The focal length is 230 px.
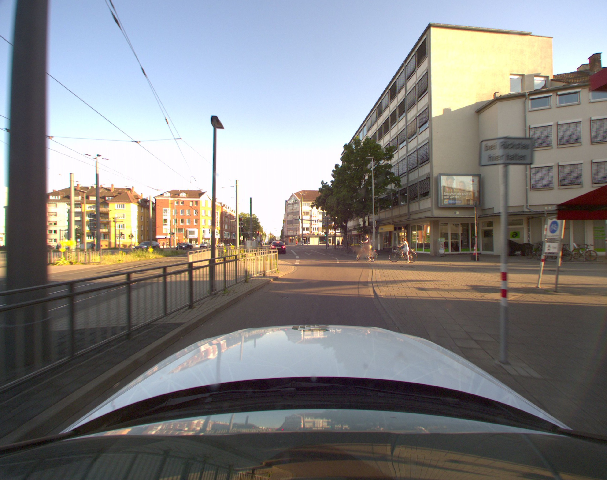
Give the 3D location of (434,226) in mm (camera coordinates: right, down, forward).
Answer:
(10721, -987, 19292)

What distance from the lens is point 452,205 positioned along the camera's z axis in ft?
62.6

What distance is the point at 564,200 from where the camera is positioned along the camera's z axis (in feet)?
15.4

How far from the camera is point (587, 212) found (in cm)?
507

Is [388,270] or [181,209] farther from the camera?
[181,209]

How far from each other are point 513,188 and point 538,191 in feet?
5.21

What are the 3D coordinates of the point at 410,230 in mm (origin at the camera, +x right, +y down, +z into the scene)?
(10439, -811, 23040)

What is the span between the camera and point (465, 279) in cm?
839

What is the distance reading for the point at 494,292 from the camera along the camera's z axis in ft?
20.4

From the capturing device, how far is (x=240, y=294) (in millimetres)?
5945

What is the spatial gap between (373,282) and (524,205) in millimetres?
18129

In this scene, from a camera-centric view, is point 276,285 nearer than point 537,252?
Yes

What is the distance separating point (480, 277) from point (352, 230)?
90.1 ft

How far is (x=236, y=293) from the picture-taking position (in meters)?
5.93

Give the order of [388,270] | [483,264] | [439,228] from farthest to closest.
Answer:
[439,228] > [483,264] > [388,270]

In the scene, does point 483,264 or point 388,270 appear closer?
point 388,270

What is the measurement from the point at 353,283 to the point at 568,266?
13.6 metres

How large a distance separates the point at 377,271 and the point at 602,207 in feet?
22.5

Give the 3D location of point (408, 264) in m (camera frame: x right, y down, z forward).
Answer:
(6.14, 1.55, 13.78)

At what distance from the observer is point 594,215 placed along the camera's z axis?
5.09 metres

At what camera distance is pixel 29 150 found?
2.65m

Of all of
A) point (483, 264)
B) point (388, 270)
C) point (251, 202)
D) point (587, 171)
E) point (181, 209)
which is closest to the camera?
point (388, 270)

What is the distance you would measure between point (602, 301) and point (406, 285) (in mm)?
4118
